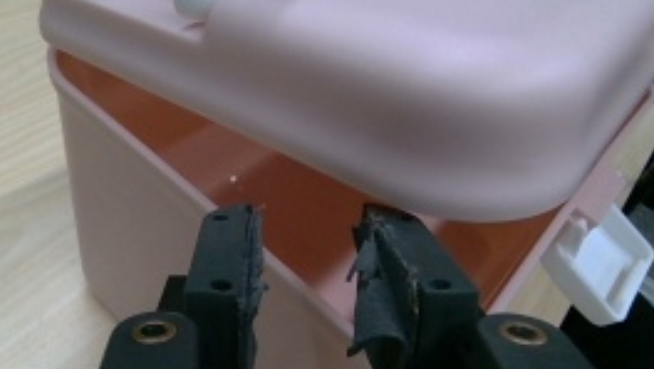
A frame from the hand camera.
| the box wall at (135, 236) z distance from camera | 180 mm |
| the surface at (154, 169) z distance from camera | 150 mm |
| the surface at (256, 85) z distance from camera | 102 mm |
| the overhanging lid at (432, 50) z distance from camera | 88 mm |
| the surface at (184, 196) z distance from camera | 145 mm |
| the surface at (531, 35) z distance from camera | 93 mm |
